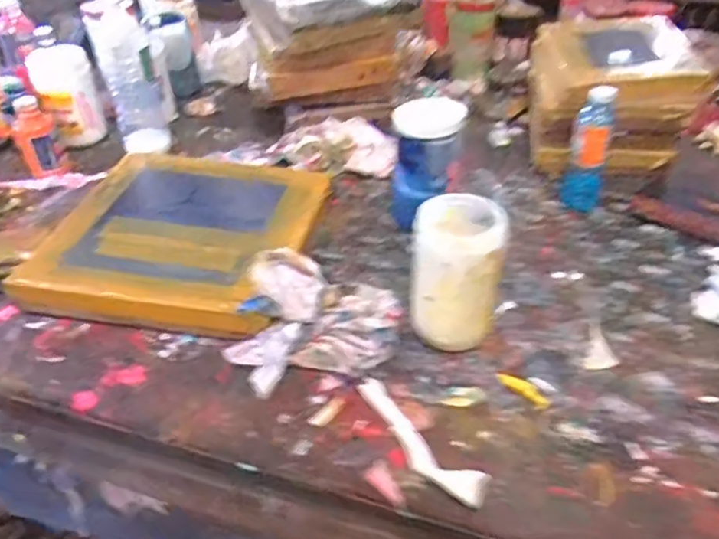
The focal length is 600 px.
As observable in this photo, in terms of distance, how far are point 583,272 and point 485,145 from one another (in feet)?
1.35

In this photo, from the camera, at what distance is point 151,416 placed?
2.146 ft

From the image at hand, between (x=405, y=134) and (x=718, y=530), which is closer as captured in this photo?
(x=718, y=530)

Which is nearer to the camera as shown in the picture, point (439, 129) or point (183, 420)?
point (183, 420)

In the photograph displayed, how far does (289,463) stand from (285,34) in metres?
0.71

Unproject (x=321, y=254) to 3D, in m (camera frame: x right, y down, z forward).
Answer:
(-0.054, -0.021, 0.861)

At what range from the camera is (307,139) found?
98.7cm

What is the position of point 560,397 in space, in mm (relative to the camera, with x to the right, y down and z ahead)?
(222, 141, 651)

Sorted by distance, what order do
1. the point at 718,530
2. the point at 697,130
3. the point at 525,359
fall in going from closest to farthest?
1. the point at 718,530
2. the point at 525,359
3. the point at 697,130

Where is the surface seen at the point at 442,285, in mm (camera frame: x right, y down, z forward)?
(90, 17, 638)

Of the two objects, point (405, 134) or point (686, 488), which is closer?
point (686, 488)

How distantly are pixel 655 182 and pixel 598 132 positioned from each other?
27.7 cm

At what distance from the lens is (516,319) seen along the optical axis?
2.453ft

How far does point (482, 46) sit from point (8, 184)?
3.239 ft

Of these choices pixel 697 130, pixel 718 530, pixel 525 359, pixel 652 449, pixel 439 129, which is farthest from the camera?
pixel 697 130

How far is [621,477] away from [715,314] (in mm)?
293

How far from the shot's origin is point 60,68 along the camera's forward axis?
107.9 cm

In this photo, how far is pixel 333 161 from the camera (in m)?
1.02

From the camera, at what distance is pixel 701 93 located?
2.927 ft

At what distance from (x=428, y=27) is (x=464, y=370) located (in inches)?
37.56

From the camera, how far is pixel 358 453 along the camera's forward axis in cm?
60.9

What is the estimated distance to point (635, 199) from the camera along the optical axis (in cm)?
91.3

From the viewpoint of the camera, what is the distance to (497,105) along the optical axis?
1.22 m
